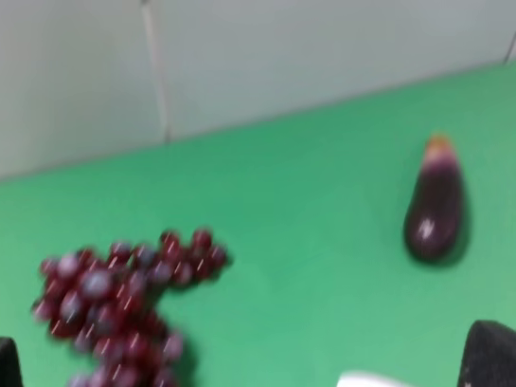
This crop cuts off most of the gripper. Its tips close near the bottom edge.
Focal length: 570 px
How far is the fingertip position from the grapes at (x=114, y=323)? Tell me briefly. Around 212 mm to the grapes at (x=114, y=323).
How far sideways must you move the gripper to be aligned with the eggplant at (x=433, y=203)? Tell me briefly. From here, 141 mm right.
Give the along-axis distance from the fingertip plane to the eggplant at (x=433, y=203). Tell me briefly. 257 mm ahead.
